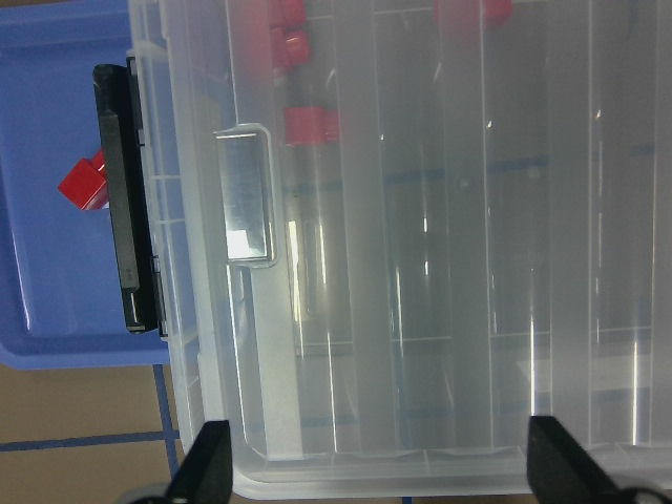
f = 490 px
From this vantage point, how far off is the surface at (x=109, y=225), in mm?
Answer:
473 millimeters
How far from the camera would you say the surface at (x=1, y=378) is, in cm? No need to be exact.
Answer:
50 centimeters
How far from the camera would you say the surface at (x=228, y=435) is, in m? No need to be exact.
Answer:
0.14 meters
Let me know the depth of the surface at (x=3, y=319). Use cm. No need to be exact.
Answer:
47 centimeters
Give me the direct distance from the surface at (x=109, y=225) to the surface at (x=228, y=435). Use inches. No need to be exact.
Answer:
15 inches
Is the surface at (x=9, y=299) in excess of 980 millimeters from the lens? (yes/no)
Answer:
no
